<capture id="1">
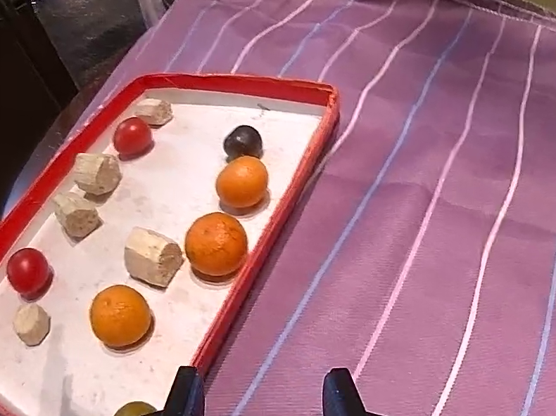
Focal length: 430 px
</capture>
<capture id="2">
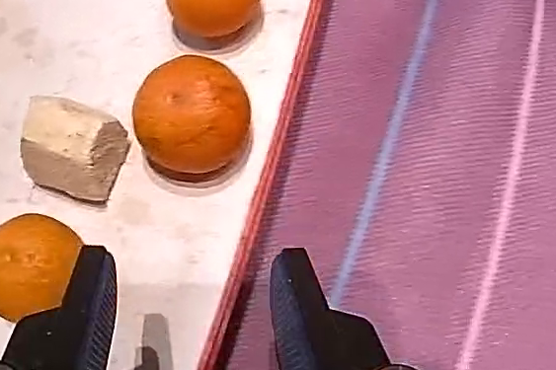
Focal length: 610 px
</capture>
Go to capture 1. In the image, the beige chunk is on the left.
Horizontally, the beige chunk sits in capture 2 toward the left.
